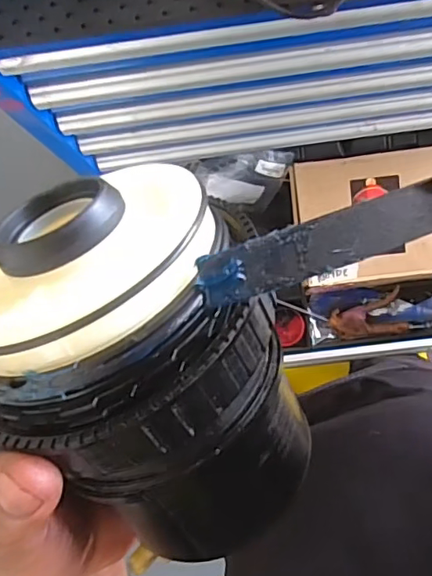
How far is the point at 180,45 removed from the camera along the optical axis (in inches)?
21.29

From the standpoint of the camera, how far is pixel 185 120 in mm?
727

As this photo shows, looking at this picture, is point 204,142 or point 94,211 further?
point 204,142

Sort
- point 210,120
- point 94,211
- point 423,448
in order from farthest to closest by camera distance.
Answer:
1. point 210,120
2. point 423,448
3. point 94,211

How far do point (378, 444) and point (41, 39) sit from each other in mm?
416

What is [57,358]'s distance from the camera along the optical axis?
140mm

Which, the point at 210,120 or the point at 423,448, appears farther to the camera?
the point at 210,120

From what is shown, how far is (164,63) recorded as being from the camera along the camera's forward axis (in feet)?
1.946

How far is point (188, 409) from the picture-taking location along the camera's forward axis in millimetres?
138

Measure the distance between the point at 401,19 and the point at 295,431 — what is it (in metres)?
0.456

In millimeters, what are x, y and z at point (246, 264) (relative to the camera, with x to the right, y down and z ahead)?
(8, -6, 137)

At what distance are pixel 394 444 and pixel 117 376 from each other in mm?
276

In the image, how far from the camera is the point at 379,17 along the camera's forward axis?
0.496 metres

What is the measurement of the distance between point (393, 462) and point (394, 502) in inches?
1.29

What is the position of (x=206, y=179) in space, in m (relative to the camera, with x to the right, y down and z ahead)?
(-0.015, -0.184, 0.922)

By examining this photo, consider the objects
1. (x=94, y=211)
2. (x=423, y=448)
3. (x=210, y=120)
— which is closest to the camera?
(x=94, y=211)

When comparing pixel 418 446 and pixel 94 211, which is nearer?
pixel 94 211

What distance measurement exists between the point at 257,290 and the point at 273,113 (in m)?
0.619

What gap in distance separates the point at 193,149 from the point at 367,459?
581mm

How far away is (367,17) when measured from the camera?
49.6cm

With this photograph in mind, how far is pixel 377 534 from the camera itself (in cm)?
29.6

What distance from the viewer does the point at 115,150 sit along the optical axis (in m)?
0.766

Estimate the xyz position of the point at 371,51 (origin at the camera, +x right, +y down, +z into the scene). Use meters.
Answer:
(0.157, -0.238, 0.540)
